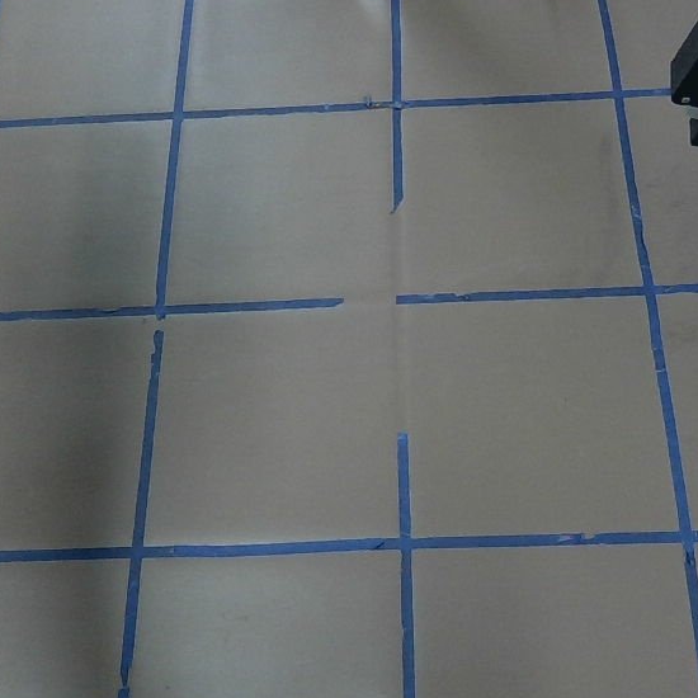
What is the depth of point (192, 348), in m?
0.874
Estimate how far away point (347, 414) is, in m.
0.837
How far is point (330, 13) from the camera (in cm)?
104.2
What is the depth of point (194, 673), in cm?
74.9
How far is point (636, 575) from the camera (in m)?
0.766
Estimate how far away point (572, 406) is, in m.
0.828
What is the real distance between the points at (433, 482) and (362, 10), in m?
0.567
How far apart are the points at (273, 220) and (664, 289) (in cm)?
40.3
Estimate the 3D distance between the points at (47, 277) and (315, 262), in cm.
27.9
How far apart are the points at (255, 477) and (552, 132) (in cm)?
47.8
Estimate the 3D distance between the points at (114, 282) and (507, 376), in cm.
40.8
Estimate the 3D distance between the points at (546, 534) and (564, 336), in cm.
19.3
